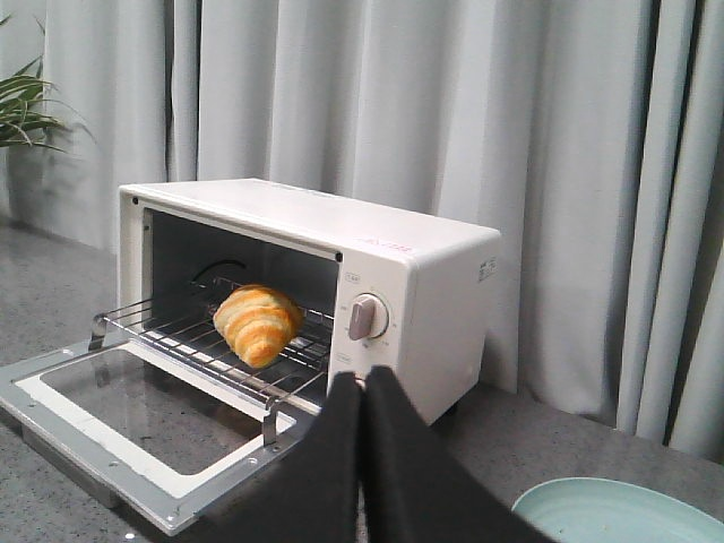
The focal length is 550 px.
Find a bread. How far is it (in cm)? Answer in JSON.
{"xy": [257, 319], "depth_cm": 51.0}
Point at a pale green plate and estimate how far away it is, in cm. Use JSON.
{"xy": [579, 509], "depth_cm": 46.8}
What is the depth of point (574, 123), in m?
0.623
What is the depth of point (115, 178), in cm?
99.0
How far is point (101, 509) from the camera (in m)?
0.417
